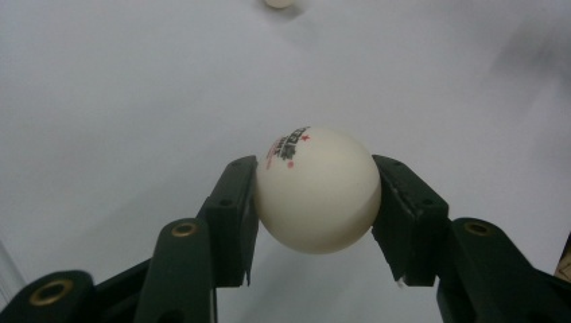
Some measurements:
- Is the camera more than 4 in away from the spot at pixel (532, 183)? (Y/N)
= Y
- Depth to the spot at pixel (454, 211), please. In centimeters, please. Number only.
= 18.9
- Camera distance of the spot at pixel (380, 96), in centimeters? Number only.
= 22.7
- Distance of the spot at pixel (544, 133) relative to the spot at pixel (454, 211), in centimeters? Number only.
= 13.0
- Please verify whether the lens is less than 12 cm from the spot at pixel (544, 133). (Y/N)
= N
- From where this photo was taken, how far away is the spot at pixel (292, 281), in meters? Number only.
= 0.151
